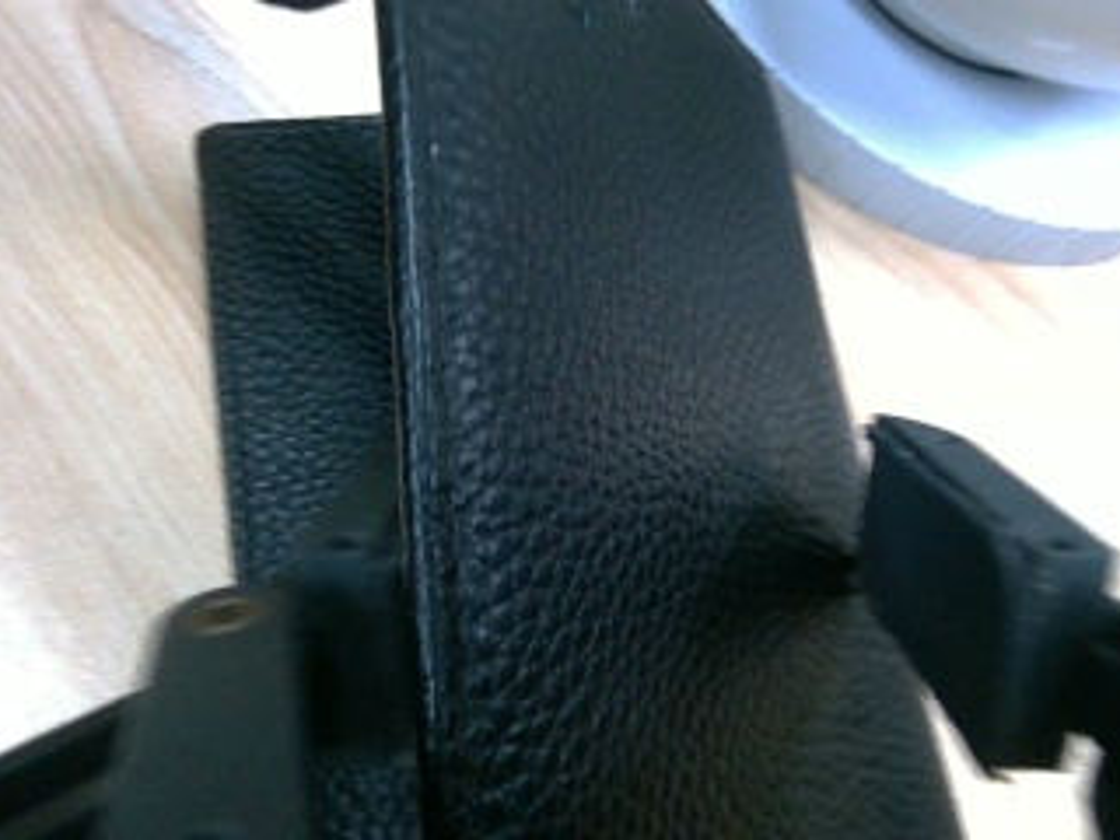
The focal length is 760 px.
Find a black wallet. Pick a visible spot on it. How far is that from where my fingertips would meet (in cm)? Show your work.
Where the fingertips would meet: at (657, 463), depth ≈ 11.2 cm
Black wallet: at (519, 306), depth ≈ 7.0 cm
Forward = object depth − fingertip depth = 7.0 − 11.2 = -4.2 cm
Right of the fingertips ≈ -1.6 cm
Down from the fingertips ≈ -1.7 cm
Distance = √(forward² + right² + down²) = √((-4.2)² + (-1.6)² + (-1.7)²) = 4.8 cm
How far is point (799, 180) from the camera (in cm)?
15.7
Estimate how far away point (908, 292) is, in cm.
15.5
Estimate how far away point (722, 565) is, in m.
0.079
